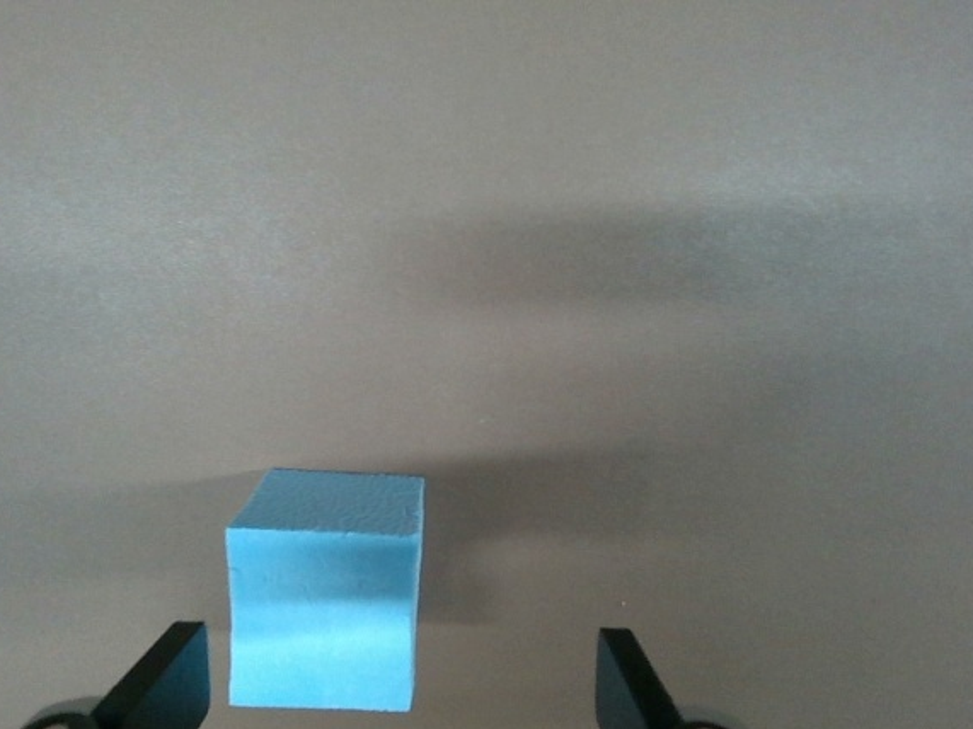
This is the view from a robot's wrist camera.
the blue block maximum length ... 8.0 cm.
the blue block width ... 5.6 cm.
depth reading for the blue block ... 19.7 cm.
